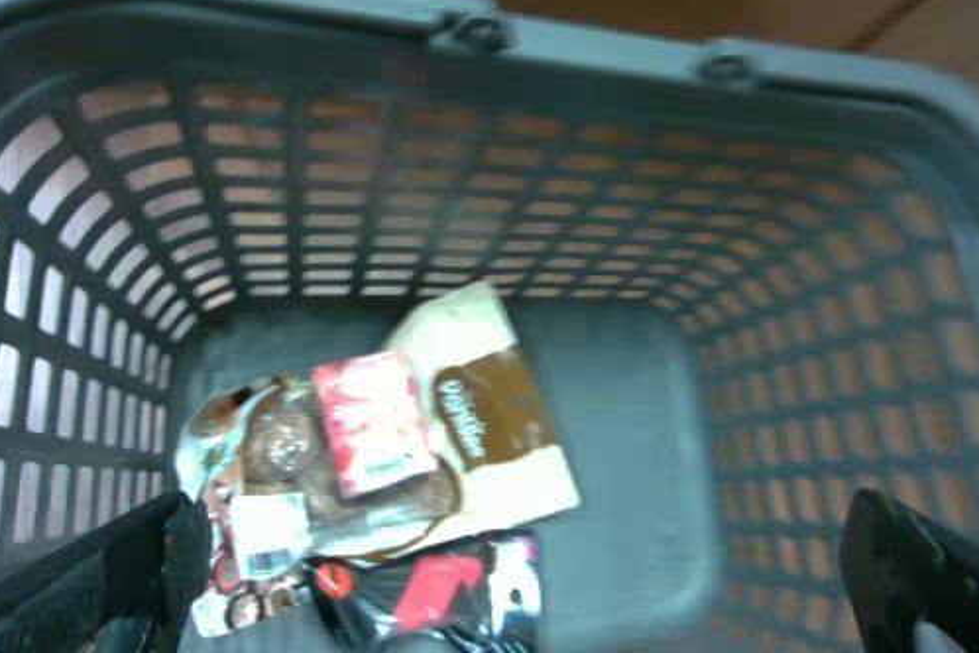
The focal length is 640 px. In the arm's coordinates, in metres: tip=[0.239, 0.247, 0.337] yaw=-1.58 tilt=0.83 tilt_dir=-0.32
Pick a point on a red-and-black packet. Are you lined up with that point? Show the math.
Red-and-black packet: at (455, 593)
Spot straight below the gripper: (355, 513)
Offset right in the image: about 0.060 m
Offset up in the image: about -0.043 m
Image right, in the arm's axes = (cos(yaw), sin(yaw)) = (cos(-1.58), sin(-1.58)) = (-0.009, -1.000)
Image up, in the arm's axes = (-sin(yaw), cos(yaw)) = (1.000, -0.009)
Move = offset right * image right + offset up * image up = 0.060 * (-0.009, -1.000) + (-0.043) * (1.000, -0.009) = (-0.044, -0.060) m
Target = tip + move = (0.239, 0.247) + (-0.044, -0.060) = (0.195, 0.187) m
Length of the move = sqrt((-0.044)^2 + (-0.060)^2) = 0.074 m
Lined up (within 0.02 m)? 0.074 >= 0.02, so no
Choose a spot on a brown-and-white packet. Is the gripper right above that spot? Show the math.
Brown-and-white packet: at (490, 429)
Spot straight below the gripper: (355, 513)
Offset right in the image: about 0.078 m
Offset up in the image: about 0.051 m
Image right, in the arm's axes = (cos(yaw), sin(yaw)) = (cos(-1.58), sin(-1.58)) = (-0.009, -1.000)
Image up, in the arm's axes = (-sin(yaw), cos(yaw)) = (1.000, -0.009)
Move = offset right * image right + offset up * image up = 0.078 * (-0.009, -1.000) + 0.051 * (1.000, -0.009) = (0.050, -0.078) m
Target = tip + move = (0.239, 0.247) + (0.050, -0.078) = (0.289, 0.169) m
Length of the move = sqrt(0.050^2 + (-0.078)^2) = 0.093 m
Lined up (within 0.02 m)? 0.093 >= 0.02, so no
